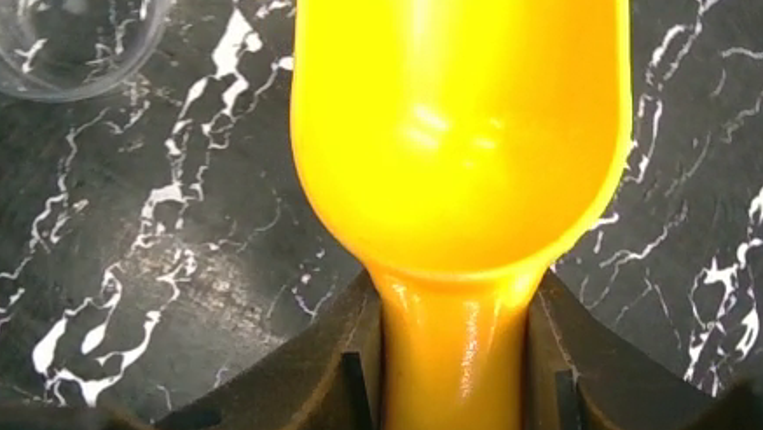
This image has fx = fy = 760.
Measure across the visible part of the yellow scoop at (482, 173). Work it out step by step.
True span ~ 5.3 cm
Opposite edges: (299, 173), (617, 173)
Span in the image = 617 - 299 = 318 px
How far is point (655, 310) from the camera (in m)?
0.406
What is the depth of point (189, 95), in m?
0.339
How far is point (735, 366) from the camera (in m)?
0.422
